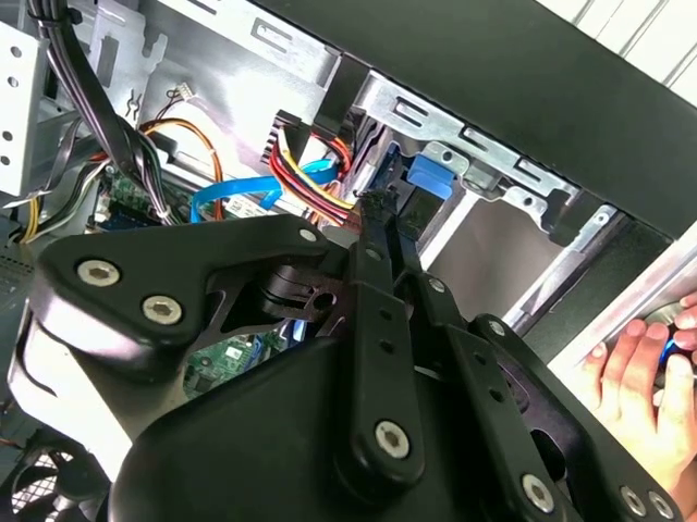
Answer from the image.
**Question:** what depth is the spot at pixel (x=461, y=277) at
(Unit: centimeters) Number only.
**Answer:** 27.7

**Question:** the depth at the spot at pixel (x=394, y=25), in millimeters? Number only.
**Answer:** 121

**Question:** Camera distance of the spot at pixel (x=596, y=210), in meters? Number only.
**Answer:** 0.149

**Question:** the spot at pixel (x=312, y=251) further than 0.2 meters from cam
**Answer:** no

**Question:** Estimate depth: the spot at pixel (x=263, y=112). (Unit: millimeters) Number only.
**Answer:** 300

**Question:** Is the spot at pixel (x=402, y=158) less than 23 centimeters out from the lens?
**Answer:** yes

